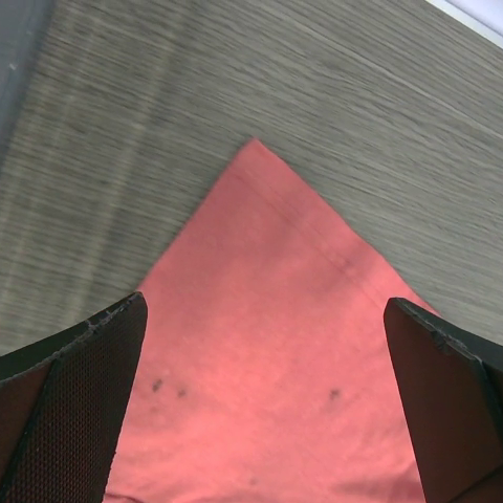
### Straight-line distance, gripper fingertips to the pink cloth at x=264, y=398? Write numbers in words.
nine centimetres

